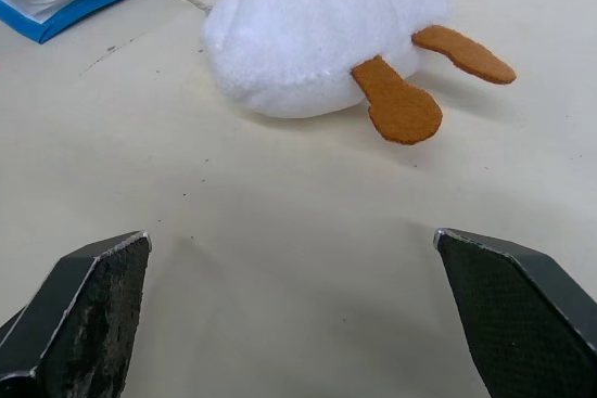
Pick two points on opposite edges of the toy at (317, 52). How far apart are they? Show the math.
Real span ≈ 10.0 cm
Edge pixels: (208, 52), (491, 52)
Apparent span = 491 - 208 = 283 px
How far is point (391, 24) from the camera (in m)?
0.140
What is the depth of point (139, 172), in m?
0.149
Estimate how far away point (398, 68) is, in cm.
14.5
